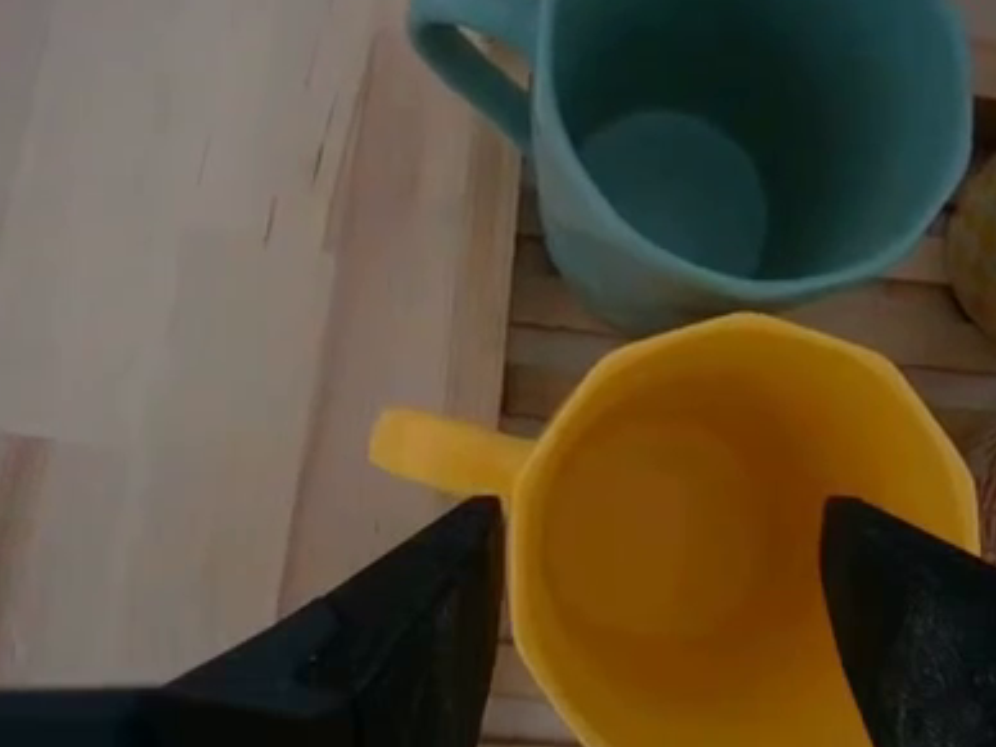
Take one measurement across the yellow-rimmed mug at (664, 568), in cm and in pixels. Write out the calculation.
True size ≈ 8.6 cm
Edge pixels: (530, 668), (910, 387)
Size in pixels = √((910 − 530)² + (668 − 387)²) = 473 px
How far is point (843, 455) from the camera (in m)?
0.19
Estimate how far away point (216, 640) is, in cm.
23.2
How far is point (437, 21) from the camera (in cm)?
17.8
